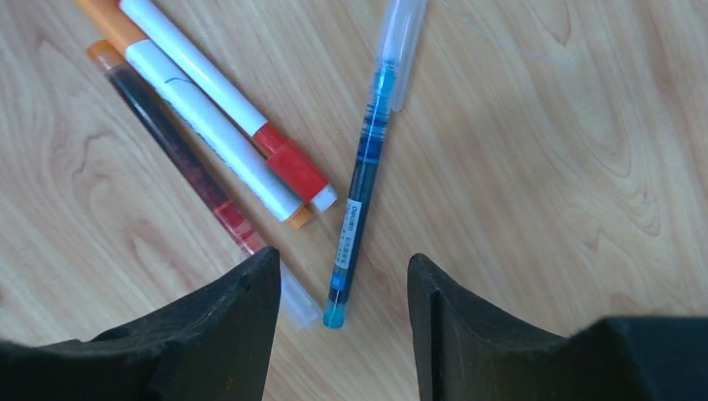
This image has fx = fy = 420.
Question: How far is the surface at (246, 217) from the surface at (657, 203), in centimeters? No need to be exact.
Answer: 18 centimeters

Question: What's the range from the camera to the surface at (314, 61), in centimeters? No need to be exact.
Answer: 17 centimeters

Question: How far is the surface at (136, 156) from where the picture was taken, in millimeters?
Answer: 175 millimeters

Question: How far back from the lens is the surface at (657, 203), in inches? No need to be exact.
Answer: 7 inches

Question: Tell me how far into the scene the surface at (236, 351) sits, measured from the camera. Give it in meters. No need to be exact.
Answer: 0.09 meters

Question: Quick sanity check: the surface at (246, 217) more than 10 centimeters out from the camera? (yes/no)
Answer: yes

